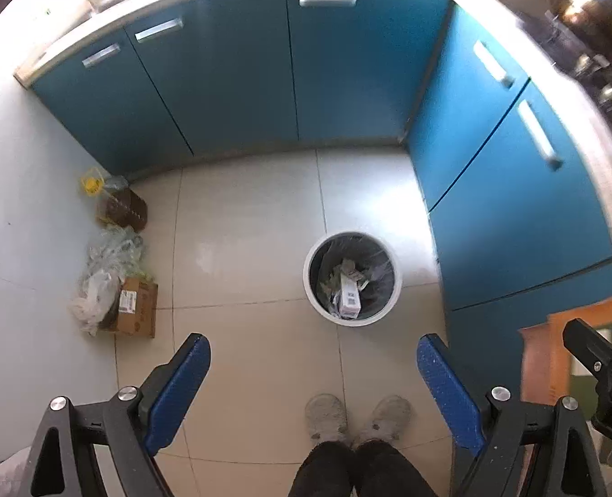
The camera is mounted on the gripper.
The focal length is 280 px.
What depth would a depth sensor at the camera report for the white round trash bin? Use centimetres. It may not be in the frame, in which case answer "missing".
Depth: 62.3 centimeters.

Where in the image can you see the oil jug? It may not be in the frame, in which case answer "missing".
column 120, row 207

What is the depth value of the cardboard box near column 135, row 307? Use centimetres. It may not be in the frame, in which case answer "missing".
About 75.4 centimeters from the camera.

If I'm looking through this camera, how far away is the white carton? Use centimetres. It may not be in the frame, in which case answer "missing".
67.5 centimeters.

